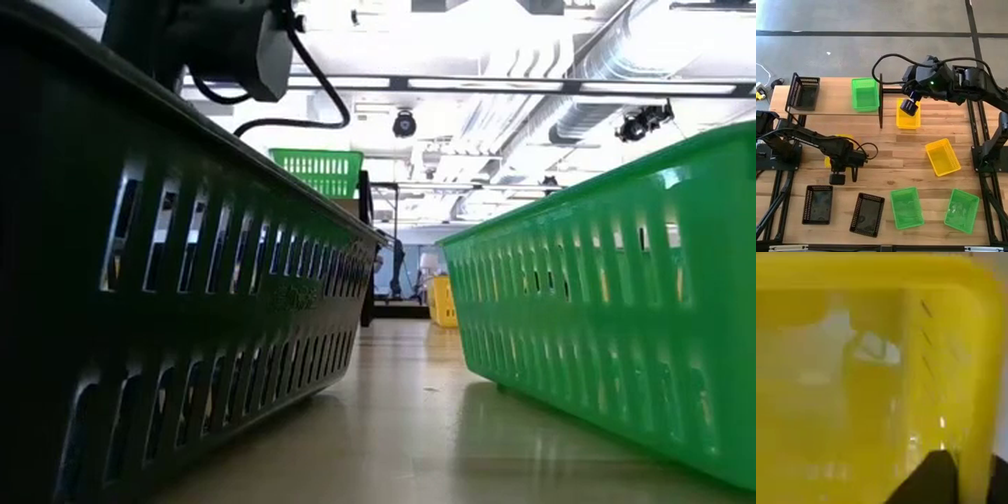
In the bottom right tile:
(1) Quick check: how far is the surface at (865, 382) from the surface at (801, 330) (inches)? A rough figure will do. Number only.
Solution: 1
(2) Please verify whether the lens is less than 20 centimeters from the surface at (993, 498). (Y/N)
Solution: Y.
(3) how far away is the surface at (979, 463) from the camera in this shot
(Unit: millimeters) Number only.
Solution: 86
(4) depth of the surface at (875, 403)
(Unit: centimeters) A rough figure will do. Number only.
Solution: 14
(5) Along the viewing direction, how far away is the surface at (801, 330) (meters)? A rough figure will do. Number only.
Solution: 0.13
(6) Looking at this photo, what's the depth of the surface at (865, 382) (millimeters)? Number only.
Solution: 138
